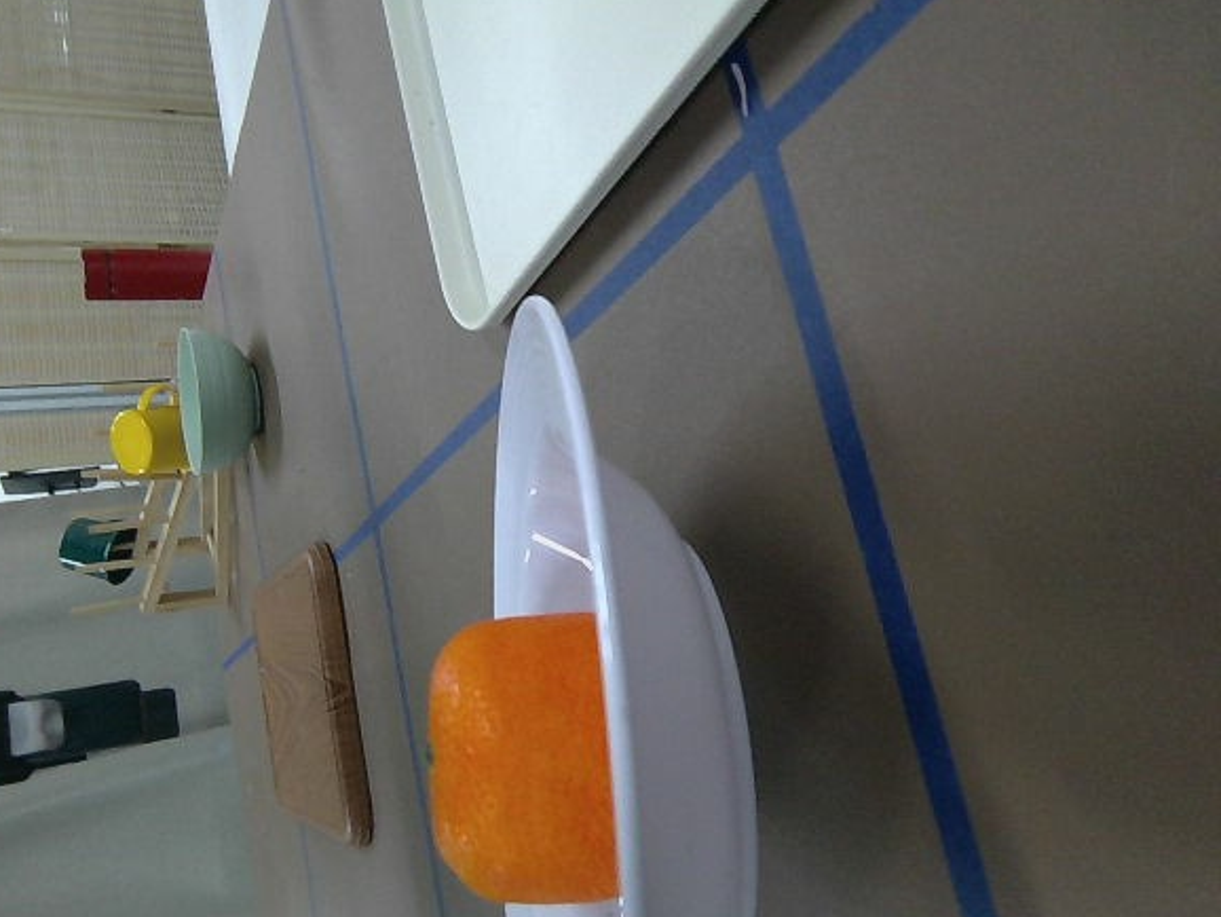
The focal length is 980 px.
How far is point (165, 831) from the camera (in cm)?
171.1
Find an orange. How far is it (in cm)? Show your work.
Position in the image: (524, 814)
Edges: (506, 621), (530, 901)
Span in pixels = √((530 − 506)² + (901 − 621)²) = 281 px
Actual span ≈ 5.8 cm
Distance = focal length × actual span / span in pixels = 980 × 5.8 / 281 = 20.2 cm
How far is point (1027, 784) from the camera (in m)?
0.195
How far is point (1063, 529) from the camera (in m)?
0.183
